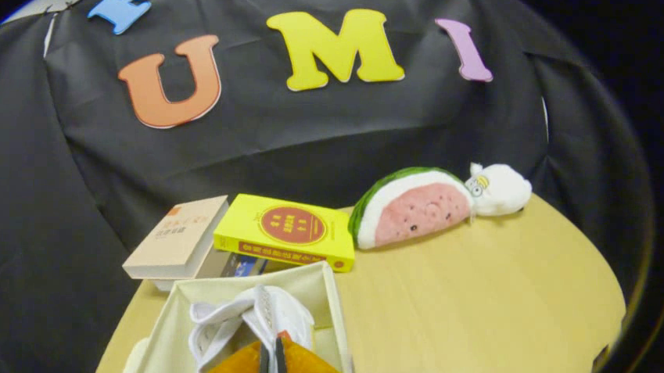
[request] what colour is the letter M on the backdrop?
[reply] The letter M is yellow.
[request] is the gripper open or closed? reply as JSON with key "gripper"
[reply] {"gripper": "closed"}
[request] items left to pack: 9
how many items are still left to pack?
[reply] There are 9 items left to pack.
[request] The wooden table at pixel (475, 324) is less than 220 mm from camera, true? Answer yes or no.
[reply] no
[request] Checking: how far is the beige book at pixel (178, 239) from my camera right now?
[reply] The camera is 401 mm from the beige book at pixel (178, 239).
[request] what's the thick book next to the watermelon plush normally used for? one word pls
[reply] Reading
